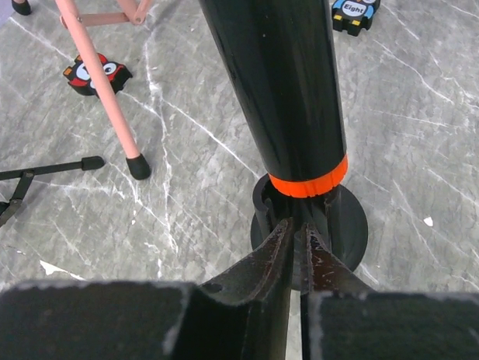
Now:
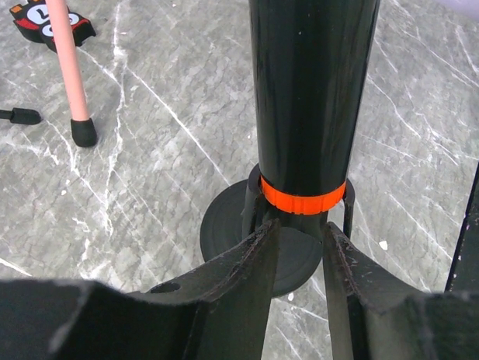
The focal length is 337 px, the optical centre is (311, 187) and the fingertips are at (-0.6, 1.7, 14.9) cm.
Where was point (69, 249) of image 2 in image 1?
[146, 269]
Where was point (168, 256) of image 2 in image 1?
[228, 264]
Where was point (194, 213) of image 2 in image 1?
[243, 221]
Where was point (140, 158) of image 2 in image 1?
[189, 179]
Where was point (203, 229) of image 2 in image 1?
[252, 234]
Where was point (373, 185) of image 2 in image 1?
[410, 163]
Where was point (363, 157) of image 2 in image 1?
[395, 136]
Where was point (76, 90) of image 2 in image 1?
[123, 131]
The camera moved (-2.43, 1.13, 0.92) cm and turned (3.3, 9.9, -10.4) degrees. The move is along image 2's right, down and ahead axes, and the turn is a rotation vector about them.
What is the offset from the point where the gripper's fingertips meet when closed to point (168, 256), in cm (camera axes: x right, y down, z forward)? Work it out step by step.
Match in image 1: (228, 264)
Lens distortion: small
Without the rotation = (228, 264) rotated by (-3.3, -9.9, 10.4) degrees = (146, 267)
Shift in x = 146 - 168 = -22 px
Pixels from centre = 146 - 311 = -165 px
Depth = (focal length × move right - pixels from centre × move ahead) / shift = (337 × (-2.43) - (-165) × 0.92) / (-22) = (-818.91 - (-151.8)) / (-22) = -667.11 / (-22) = 30.3 cm
Right of the camera = (x - centre x) × depth / focal length = (168 - 311) × 30.3 / 337 = -12.9 cm
Down from the camera = (y - centre y) × depth / focal length = (256 - 187) × 30.3 / 337 = 6.2 cm
From the fingertips = (right, down, depth) - fingertips = (-12.9, 6.2, 30.3) - (-0.6, 1.7, 14.9) = (-12.3, 4.5, 15.4) cm
Between the fingers? no
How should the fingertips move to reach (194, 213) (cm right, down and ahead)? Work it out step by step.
Match in image 1: (243, 221)
Lens distortion: small
Without the rotation = (243, 221) rotated by (-3.3, -9.9, 10.4) degrees = (172, 224)
Shift in x = 172 - 194 = -22 px
Pixels from centre = 172 - 311 = -139 px
Depth = (focal length × move right - pixels from centre × move ahead) / shift = (337 × (-2.43) - (-139) × 0.92) / (-22) = (-818.91 - (-127.88)) / (-22) = -691.03 / (-22) = 31.4 cm
Right of the camera = (x - centre x) × depth / focal length = (194 - 311) × 31.4 / 337 = -10.9 cm
Down from the camera = (y - centre y) × depth / focal length = (213 - 187) × 31.4 / 337 = 2.4 cm
From the fingertips = (right, down, depth) - fingertips = (-10.9, 2.4, 31.4) - (-0.6, 1.7, 14.9) = (-10.3, 0.7, 16.5) cm
Between the fingers? no
